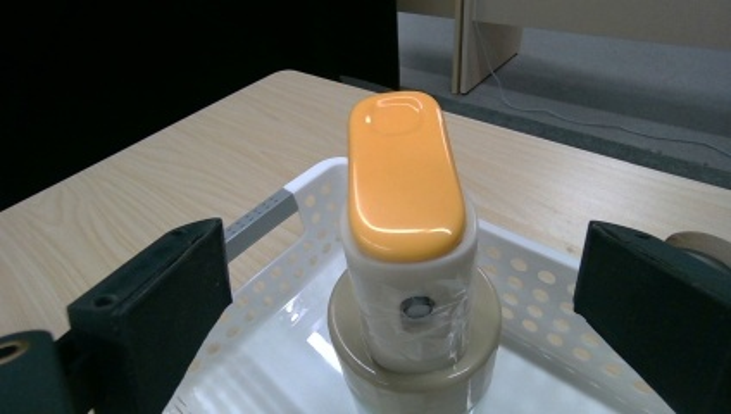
[request] How far does the pump bottle at pixel <412, 344> lie from the point of view of this shot? Use cm.
[reply] 10.1 cm
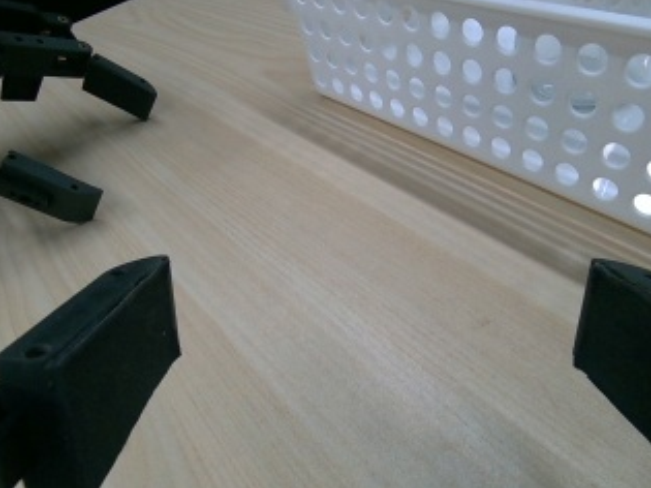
[request] How far does the spot at pixel <379, 410> lie from the point of view of this shot? Use cm.
[reply] 13.7 cm
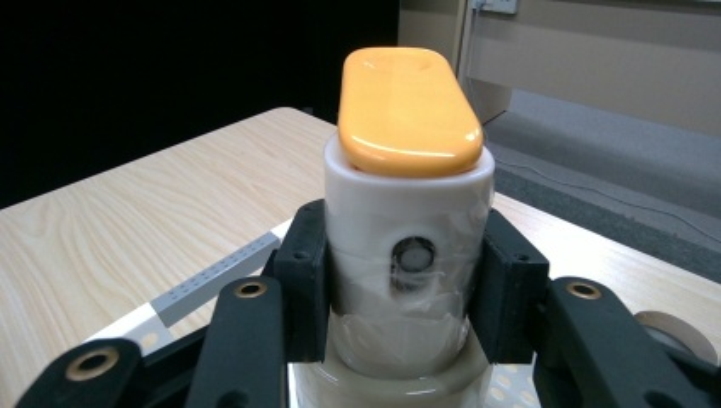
[request] How far does the white bottle at pixel <408, 276> lie from the point of view of this shot? Use cm.
[reply] 6.7 cm
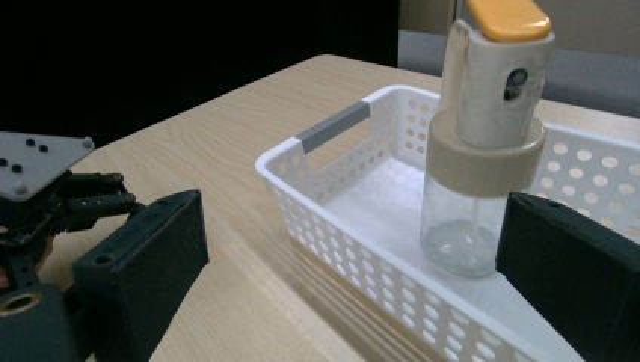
[request] How far does the white perforated basket at pixel <332, 171> lie from the point of view of this shot? Use cm.
[reply] 29.4 cm
